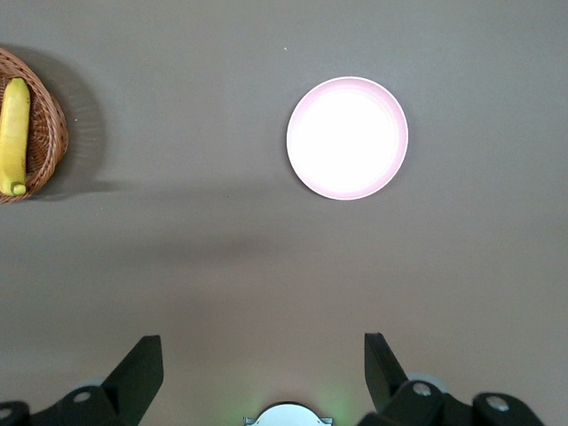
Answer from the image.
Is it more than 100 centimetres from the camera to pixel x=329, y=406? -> nope
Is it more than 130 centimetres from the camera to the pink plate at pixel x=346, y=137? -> nope
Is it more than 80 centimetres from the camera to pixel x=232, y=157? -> nope
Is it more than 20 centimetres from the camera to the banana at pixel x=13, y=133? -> yep
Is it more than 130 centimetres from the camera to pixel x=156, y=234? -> nope
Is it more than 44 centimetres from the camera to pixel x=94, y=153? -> yep
